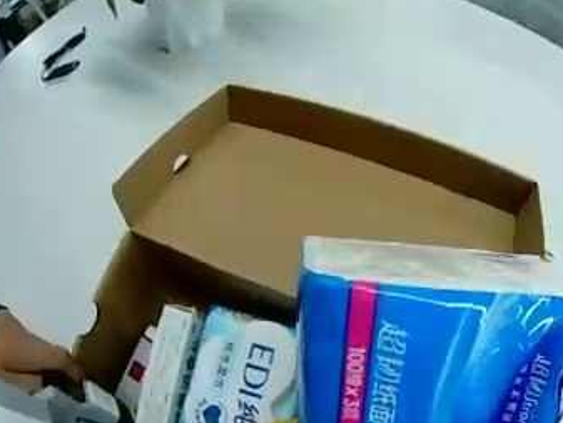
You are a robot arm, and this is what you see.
Between the table at pixel (396, 45) and the box at pixel (329, 188), which is at greater depth?

The table

Between point (223, 49) and the blue tissue pack at pixel (438, 413), which is at greater depth?

Point (223, 49)

Between point (510, 296) and point (243, 244), which is at greater depth?

Point (243, 244)

Between point (268, 196) and point (236, 336), which is at greater depth?

Point (268, 196)

Between point (162, 12) and point (388, 112), which is at greater depth?

Point (162, 12)

How far off is the table at pixel (396, 45) from the blue tissue pack at pixel (438, 413), in centimeters? A rough figure will do.

58 centimetres

